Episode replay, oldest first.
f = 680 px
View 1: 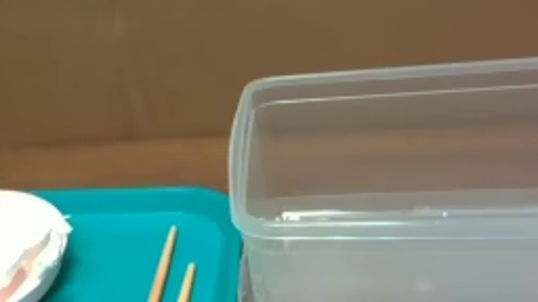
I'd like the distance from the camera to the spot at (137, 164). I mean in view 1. Around 593 mm
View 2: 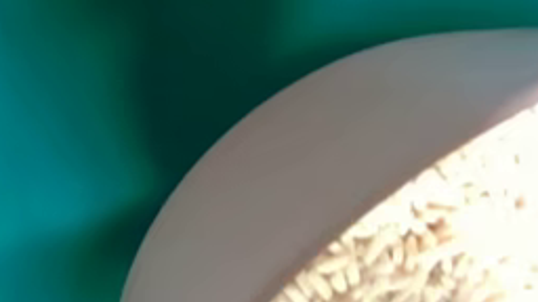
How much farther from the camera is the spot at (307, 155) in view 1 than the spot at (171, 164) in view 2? 330 mm
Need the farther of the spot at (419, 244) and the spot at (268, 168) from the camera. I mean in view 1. The spot at (268, 168)
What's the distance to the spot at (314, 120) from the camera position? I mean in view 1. Around 458 mm
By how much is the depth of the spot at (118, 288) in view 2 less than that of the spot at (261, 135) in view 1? 296 mm
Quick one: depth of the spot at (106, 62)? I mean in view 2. Around 130 mm
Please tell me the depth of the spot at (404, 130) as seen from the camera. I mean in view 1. Around 466 mm
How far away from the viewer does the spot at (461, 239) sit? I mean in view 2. Around 129 mm
